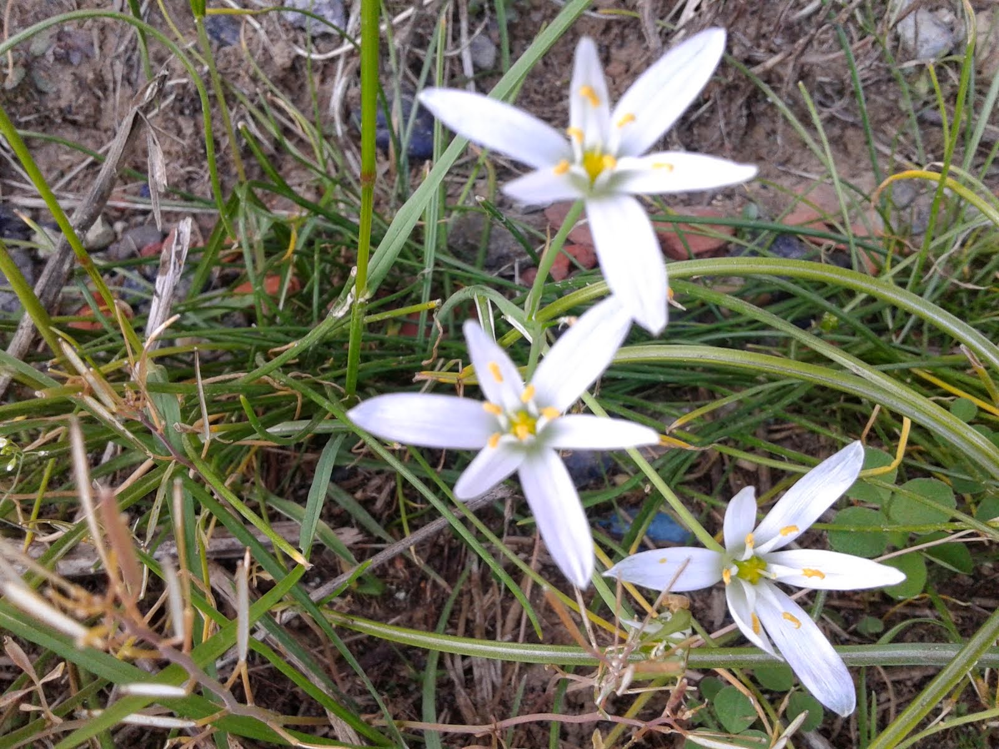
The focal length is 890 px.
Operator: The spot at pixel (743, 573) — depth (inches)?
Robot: 4.4 inches
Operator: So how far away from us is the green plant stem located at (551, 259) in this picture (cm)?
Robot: 9.3 centimetres
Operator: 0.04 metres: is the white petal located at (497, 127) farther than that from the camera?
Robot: yep
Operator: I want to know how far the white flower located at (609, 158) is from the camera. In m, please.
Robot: 0.095 metres
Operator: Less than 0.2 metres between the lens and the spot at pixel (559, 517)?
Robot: yep
